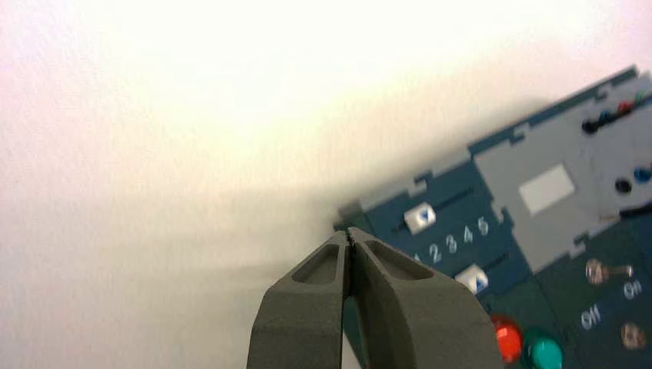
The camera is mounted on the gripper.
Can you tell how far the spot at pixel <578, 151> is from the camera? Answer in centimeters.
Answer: 28.0
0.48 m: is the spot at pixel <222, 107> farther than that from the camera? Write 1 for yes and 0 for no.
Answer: 0
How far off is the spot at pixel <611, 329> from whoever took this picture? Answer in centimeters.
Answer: 25.4
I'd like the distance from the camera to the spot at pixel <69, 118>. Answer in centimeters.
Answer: 29.8
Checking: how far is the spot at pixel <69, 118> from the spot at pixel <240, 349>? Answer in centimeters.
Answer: 25.6
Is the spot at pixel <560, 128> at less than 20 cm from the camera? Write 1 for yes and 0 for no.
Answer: 0
